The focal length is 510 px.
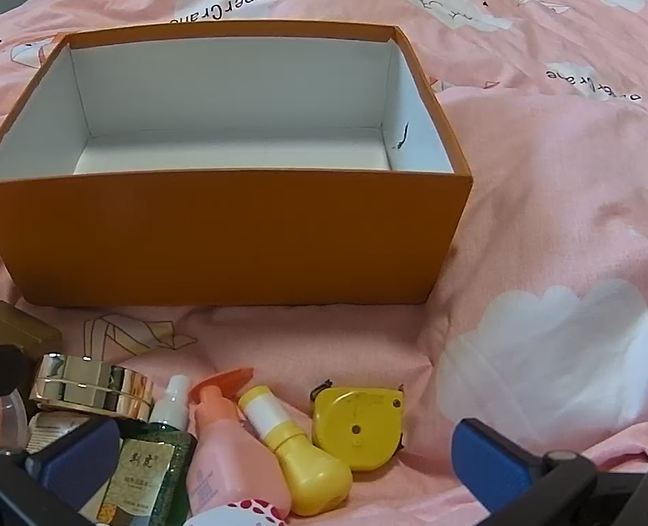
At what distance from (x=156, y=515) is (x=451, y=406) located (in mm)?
172

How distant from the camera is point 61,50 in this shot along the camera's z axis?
0.37 m

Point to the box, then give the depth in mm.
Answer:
[226,242], 297 mm

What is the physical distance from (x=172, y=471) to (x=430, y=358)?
0.558 ft

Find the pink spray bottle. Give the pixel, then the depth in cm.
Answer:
(226, 455), 24.7 cm

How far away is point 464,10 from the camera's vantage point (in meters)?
0.76

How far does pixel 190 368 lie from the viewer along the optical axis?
319 mm

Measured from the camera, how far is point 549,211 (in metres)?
0.30

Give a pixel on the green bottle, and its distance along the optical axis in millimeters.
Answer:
[151,476], 243 millimeters

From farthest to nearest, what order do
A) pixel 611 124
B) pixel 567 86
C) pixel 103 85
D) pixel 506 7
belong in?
1. pixel 506 7
2. pixel 567 86
3. pixel 103 85
4. pixel 611 124

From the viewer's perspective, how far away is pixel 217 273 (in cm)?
31.8

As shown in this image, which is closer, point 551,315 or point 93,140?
point 551,315

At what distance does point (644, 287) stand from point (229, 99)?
1.214ft

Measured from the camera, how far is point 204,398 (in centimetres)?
29.3

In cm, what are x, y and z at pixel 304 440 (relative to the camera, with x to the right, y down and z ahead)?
(-1.0, 9.7, 27.2)

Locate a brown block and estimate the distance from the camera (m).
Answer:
(1, 328), 0.261 m

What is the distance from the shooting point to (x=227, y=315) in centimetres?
34.5

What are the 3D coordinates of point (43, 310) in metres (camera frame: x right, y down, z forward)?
(-0.200, 0.032, 0.330)

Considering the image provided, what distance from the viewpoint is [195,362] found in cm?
32.4

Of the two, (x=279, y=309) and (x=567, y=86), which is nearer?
(x=279, y=309)

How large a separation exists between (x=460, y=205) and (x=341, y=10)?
0.45m
